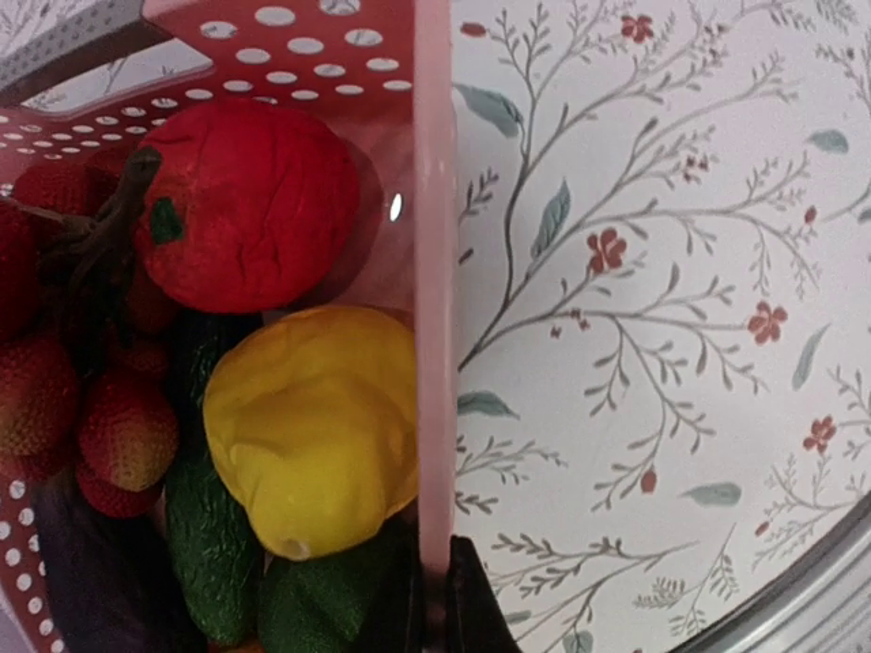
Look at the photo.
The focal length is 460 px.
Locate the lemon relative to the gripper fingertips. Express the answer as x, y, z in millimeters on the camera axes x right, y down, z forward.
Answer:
(-28, -32, 8)
